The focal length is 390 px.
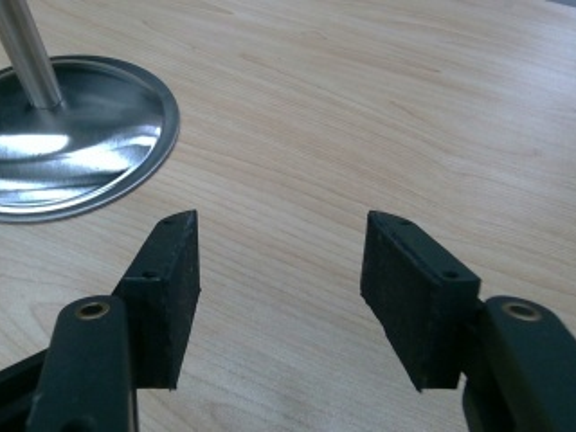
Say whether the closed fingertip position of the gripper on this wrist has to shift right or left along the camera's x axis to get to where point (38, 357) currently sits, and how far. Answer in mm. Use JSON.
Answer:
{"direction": "left", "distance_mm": 41}

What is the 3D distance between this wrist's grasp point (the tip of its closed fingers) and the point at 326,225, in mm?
98

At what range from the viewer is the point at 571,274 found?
21.0cm

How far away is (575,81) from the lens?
32.1 cm

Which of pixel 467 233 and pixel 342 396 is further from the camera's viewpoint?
pixel 467 233

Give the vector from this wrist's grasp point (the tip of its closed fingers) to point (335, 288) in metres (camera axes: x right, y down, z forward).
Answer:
(0.024, 0.028, 0.074)

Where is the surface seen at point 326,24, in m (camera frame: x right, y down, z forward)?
(0.032, -0.163, 0.336)

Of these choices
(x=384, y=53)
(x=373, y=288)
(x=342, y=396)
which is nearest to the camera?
(x=373, y=288)

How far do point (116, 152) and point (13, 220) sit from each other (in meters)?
0.064

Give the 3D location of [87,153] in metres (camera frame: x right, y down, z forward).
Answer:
(-0.113, -0.035, 0.209)

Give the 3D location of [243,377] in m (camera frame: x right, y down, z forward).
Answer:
(-0.018, 0.065, 0.157)

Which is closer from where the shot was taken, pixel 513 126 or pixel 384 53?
pixel 513 126

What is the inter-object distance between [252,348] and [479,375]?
0.356ft

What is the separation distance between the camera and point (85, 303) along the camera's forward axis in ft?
0.218

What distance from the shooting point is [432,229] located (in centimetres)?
21.6

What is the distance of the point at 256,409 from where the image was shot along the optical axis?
150 mm

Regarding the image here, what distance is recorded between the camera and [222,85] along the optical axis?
270 mm

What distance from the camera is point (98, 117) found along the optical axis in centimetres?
22.4

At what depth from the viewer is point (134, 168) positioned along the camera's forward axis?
21.1 centimetres

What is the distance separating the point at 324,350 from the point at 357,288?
0.035 m

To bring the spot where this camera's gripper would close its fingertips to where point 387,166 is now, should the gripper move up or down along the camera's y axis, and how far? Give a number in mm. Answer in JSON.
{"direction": "up", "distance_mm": 36}

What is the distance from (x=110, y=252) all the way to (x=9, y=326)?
51 mm

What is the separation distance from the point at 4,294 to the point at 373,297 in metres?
0.160

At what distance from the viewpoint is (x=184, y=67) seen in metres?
0.277

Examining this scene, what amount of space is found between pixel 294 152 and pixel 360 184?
0.145 feet

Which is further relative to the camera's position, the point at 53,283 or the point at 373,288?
the point at 53,283

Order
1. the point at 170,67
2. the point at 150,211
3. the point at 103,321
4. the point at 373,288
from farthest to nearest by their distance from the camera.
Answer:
1. the point at 170,67
2. the point at 150,211
3. the point at 373,288
4. the point at 103,321
